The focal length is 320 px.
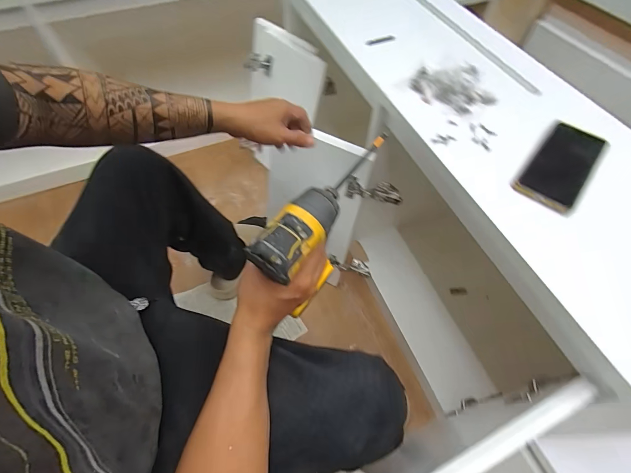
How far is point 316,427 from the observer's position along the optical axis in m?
0.348

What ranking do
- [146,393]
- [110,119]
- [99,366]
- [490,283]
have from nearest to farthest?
[99,366] → [146,393] → [110,119] → [490,283]

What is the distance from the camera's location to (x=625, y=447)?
53.7 centimetres

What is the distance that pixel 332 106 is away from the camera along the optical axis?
99.9cm

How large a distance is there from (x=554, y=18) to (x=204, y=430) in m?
2.194

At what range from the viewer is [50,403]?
25.1cm

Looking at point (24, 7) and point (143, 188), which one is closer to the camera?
point (143, 188)

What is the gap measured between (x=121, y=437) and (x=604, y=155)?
70.0cm

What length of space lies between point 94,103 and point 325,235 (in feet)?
1.036

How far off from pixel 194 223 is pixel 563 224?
0.632 meters

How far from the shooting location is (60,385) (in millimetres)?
267

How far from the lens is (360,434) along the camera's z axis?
33.8 centimetres

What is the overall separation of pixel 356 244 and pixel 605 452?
65.8 cm

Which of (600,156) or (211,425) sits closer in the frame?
(211,425)

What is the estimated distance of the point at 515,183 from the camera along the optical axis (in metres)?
0.452

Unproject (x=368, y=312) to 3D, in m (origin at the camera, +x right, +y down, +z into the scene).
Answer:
(0.159, 0.226, 0.966)

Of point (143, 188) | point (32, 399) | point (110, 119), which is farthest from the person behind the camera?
point (143, 188)

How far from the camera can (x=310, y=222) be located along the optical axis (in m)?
0.355

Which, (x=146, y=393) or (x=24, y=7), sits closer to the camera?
(x=146, y=393)

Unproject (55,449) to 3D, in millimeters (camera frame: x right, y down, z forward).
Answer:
(-184, 151, 229)

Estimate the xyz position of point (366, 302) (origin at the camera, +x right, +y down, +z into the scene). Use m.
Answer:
(0.154, 0.200, 0.976)

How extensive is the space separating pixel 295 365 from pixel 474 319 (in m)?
0.668

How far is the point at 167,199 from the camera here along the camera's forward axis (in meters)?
0.644
